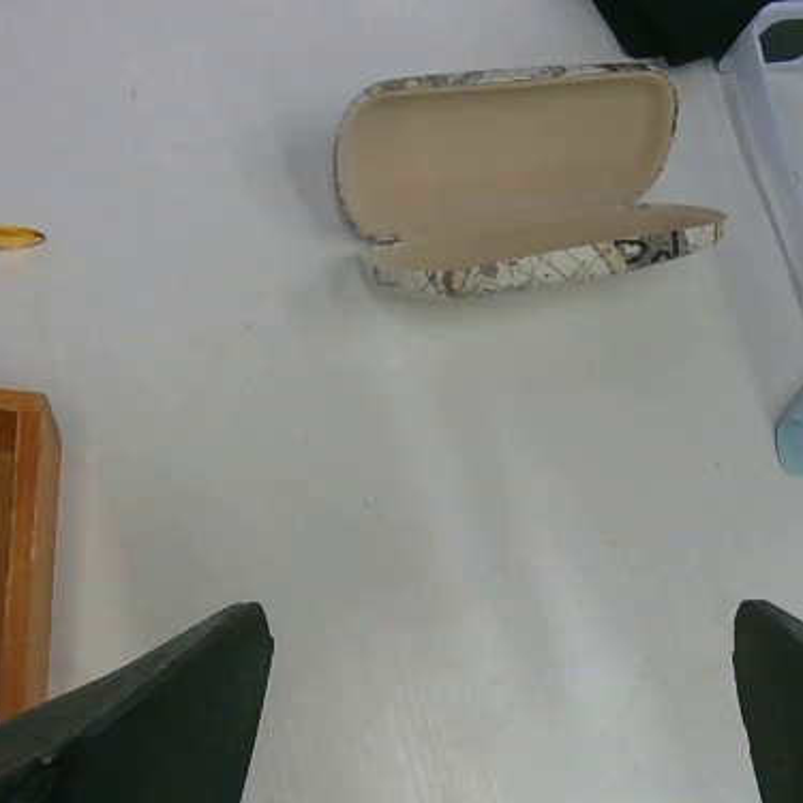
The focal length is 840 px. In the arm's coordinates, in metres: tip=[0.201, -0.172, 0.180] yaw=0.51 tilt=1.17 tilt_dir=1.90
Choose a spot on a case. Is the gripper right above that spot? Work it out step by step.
Case: at (489, 180)
Spot straight below the gripper: (321, 675)
Offset right in the image: about 0.057 m
Offset up in the image: about 0.204 m
Image right, in the arm's axes = (cos(yaw), sin(yaw)) = (cos(0.51), sin(0.51)) = (0.873, 0.488)
Image up, in the arm's axes = (-sin(yaw), cos(yaw)) = (-0.488, 0.873)
Move = offset right * image right + offset up * image up = 0.057 * (0.873, 0.488) + 0.204 * (-0.488, 0.873) = (-0.050, 0.206) m
Goal = tip + move = (0.201, -0.172) + (-0.050, 0.206) = (0.151, 0.034) m
Distance to move = sqrt((-0.050)^2 + 0.206^2) = 0.212 m
Lined up (within 0.02 m)? 0.212 >= 0.02, so no
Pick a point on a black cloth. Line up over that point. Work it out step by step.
Black cloth: at (675, 31)
Spot straight below the gripper: (321, 675)
Offset right in the image: about 0.150 m
Offset up in the image: about 0.308 m
Image right, in the arm's axes = (cos(yaw), sin(yaw)) = (cos(0.51), sin(0.51)) = (0.873, 0.488)
Image up, in the arm's axes = (-sin(yaw), cos(yaw)) = (-0.488, 0.873)
Move = offset right * image right + offset up * image up = 0.150 * (0.873, 0.488) + 0.308 * (-0.488, 0.873) = (-0.019, 0.342) m
Goal = tip + move = (0.201, -0.172) + (-0.019, 0.342) = (0.182, 0.170) m
Distance to move = sqrt((-0.019)^2 + 0.342^2) = 0.343 m
Lined up before moving (within 0.02 m)? 0.343 >= 0.02, so no
